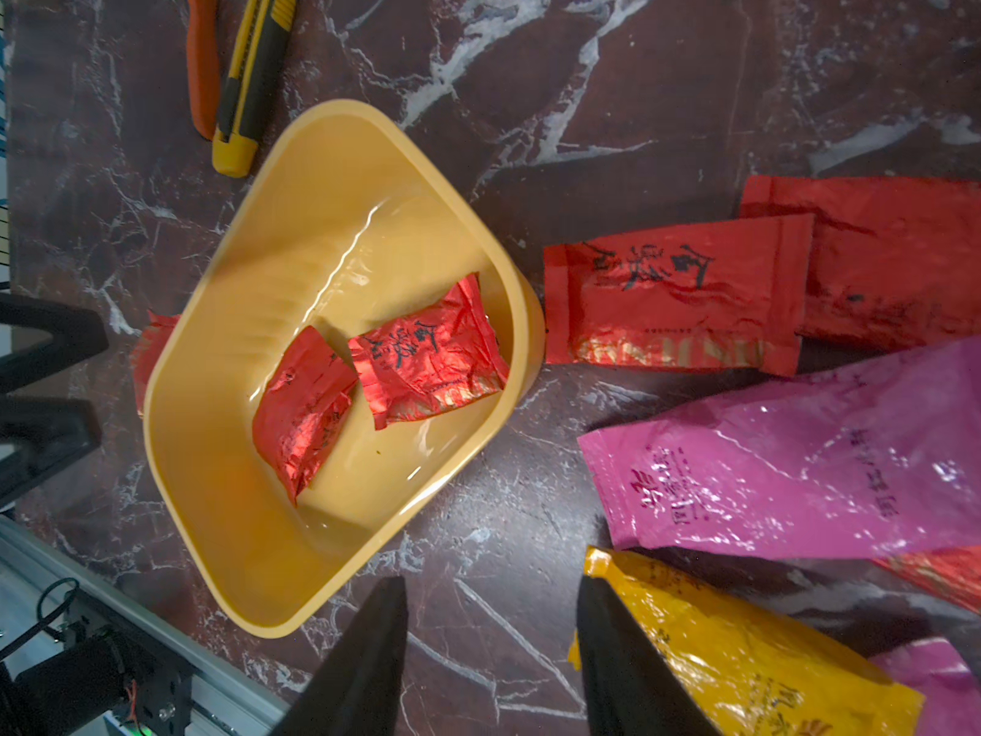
Prompt: Ignoring left-right and up-down, how far ahead of the fingers along the gripper's axis is the yellow-and-black utility knife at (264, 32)?
A) 260 mm B) 132 mm
Response: A

Prompt: Where does the yellow-and-black utility knife lie vertically with respect to the gripper's line of approach, according to the wrist camera?
A) down by 146 mm B) up by 146 mm
Response: B

Prompt: How far must the arm move sideways so the gripper is aligned with the red tea bag at (428, 361)?
A) right by 32 mm B) left by 32 mm
Response: B

Prompt: What's the lateral misalignment of the yellow-and-black utility knife relative to the jaws?
A) left by 146 mm B) right by 146 mm
Response: A

